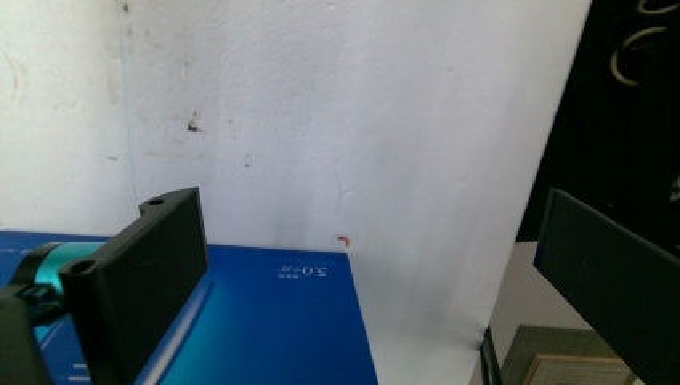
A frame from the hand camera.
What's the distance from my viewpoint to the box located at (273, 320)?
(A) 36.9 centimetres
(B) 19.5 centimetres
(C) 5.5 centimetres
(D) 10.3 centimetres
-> (B) 19.5 centimetres
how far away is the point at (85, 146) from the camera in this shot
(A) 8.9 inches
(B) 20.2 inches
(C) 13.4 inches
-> (A) 8.9 inches
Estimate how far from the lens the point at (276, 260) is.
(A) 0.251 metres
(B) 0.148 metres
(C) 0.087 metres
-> (A) 0.251 metres
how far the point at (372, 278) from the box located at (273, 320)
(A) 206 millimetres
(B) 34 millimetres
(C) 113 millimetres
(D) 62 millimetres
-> (C) 113 millimetres
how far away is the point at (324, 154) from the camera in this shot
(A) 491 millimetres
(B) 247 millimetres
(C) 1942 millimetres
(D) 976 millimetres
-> (B) 247 millimetres
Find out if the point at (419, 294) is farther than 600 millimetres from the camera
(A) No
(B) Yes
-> (A) No
